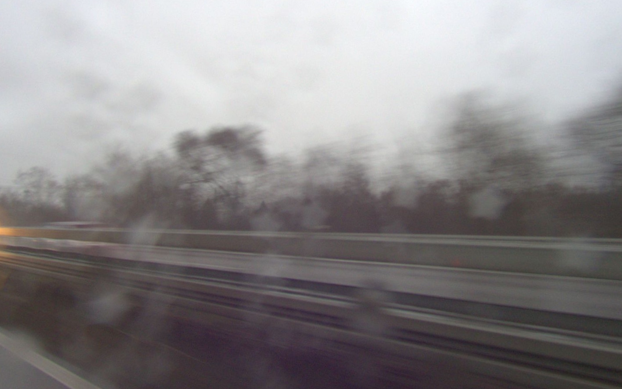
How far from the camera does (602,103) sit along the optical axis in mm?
17232

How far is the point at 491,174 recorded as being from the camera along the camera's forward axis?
2343cm

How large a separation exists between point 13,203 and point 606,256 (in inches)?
2810

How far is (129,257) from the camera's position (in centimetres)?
1469

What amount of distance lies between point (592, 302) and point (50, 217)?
5692 centimetres

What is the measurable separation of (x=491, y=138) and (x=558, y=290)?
21427 mm

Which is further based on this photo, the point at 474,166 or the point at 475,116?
the point at 474,166

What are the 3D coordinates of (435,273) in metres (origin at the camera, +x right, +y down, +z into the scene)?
(0.93, 0.58, 3.29)

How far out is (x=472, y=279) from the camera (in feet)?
9.96

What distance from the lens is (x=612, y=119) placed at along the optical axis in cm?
1740

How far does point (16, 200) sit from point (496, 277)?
7056cm

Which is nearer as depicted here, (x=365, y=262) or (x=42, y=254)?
(x=365, y=262)

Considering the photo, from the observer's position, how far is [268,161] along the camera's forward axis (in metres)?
36.0

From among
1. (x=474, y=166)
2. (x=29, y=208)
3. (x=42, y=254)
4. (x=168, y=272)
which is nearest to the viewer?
(x=42, y=254)

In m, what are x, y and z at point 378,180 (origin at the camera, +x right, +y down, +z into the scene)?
(3.52, -0.69, 23.05)

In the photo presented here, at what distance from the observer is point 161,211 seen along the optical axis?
38.1m

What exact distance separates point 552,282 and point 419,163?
78.5 feet

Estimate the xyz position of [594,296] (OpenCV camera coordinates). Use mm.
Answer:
(1691, 594, 2648)

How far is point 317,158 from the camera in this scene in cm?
3015

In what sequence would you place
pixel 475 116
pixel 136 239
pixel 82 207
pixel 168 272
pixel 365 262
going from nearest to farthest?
pixel 365 262
pixel 168 272
pixel 136 239
pixel 475 116
pixel 82 207

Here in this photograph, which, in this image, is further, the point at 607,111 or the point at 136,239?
the point at 607,111

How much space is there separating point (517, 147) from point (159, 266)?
16859mm

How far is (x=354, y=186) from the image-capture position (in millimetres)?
24258
